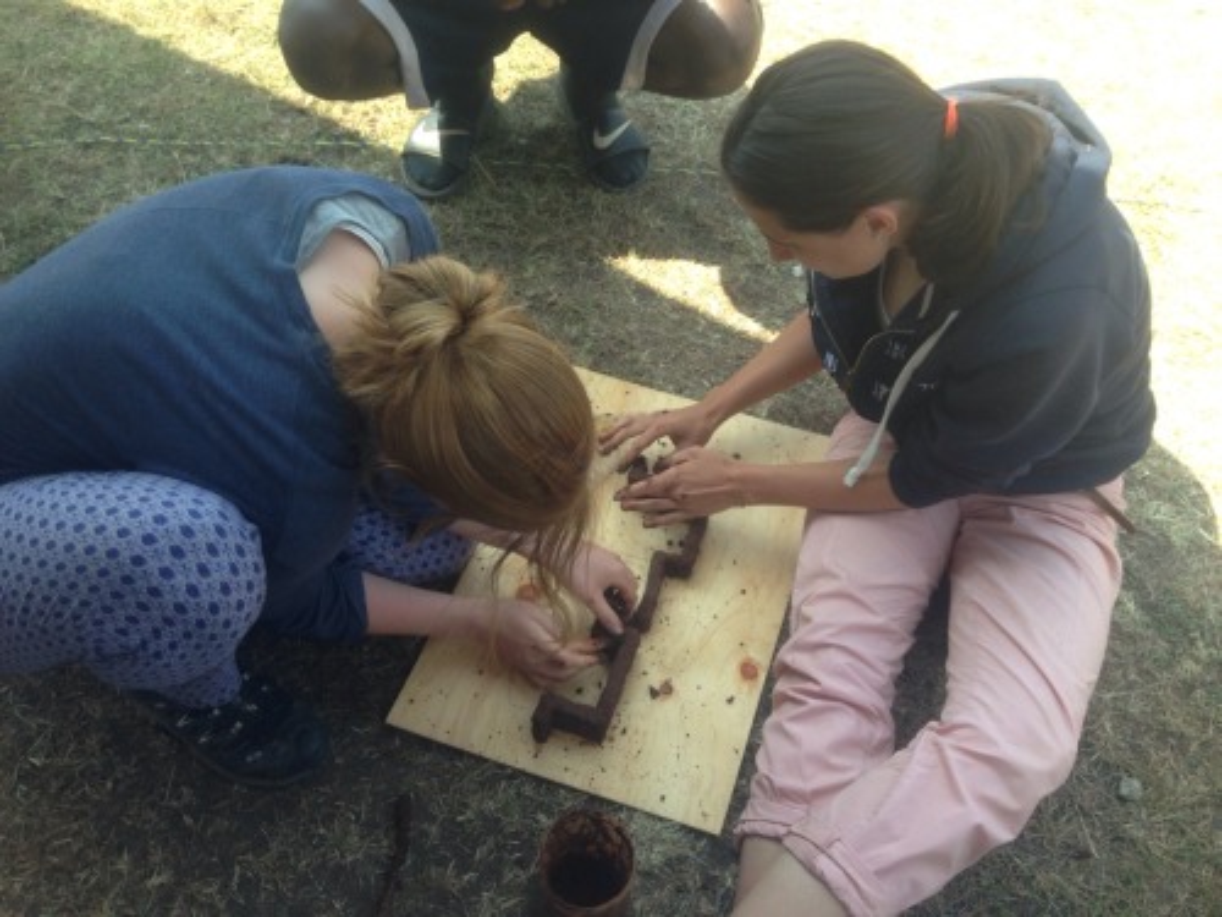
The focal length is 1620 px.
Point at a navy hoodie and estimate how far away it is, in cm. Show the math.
Pixel: (1013, 341)
Endpoints: (915, 502), (1110, 155)
Size in the image = sqrt((1110 - 915)**2 + (502 - 155)**2) = 398 px
Actual size ~ 45.6 cm
Depth = focal length * actual size / size in the image = 1620 * 45.6 / 398 = 185.6 cm
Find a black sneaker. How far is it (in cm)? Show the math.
Pixel: (248, 734)
Endpoints: (135, 695), (328, 751)
Size in the image = sqrt((328 - 135)**2 + (751 - 695)**2) = 201 px
Actual size ~ 24.8 cm
Depth = focal length * actual size / size in the image = 1620 * 24.8 / 201 = 199.9 cm
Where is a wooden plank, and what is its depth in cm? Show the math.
Pixel: (673, 661)
Endpoints: (526, 769), (824, 441)
Size in the image = sqrt((824 - 526)**2 + (769 - 441)**2) = 443 px
Actual size ~ 57.5 cm
Depth = focal length * actual size / size in the image = 1620 * 57.5 / 443 = 210.3 cm
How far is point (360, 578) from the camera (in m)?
2.042
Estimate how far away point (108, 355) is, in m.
1.670
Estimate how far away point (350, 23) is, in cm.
251.7
